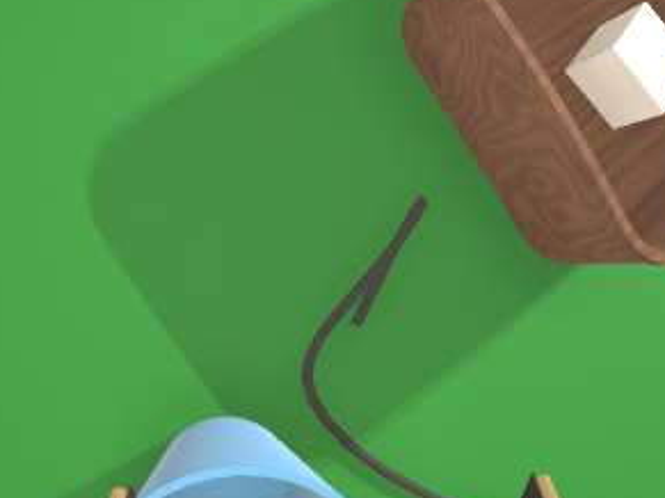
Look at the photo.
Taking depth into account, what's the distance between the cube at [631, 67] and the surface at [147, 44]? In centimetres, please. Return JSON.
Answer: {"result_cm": 23.7}
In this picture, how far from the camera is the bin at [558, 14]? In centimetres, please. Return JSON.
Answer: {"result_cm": 30.2}
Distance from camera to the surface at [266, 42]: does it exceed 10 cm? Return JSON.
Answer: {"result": true}
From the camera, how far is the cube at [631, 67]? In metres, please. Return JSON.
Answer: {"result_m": 0.260}
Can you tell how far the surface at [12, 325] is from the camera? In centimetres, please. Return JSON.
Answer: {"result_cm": 23.9}
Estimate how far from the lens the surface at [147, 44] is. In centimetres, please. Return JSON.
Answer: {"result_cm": 25.5}
